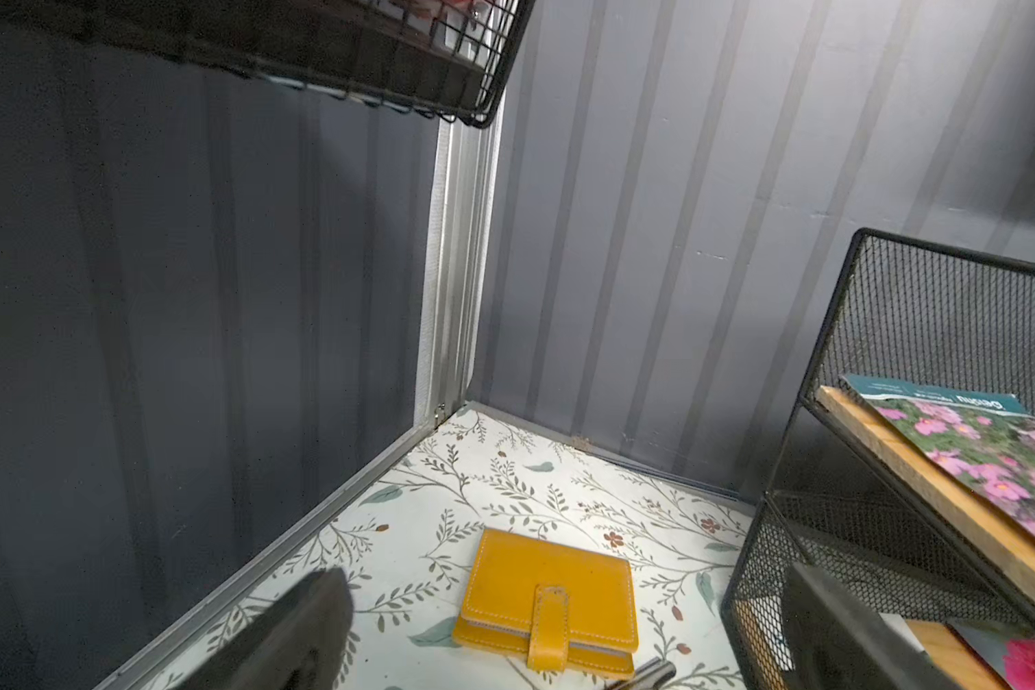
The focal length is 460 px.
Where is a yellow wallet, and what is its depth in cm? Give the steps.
Location: (548, 598)
Endpoints: (467, 588), (636, 627)
Size in pixels = sqrt((636 - 467)^2 + (627 - 588)^2) = 173 px
Real size ≈ 10.3 cm
Distance from the camera = focal length * real size / size in pixels = 460 * 10.3 / 173 = 27.4 cm
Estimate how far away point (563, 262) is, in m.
0.462
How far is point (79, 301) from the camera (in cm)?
19.5
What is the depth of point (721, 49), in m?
0.371
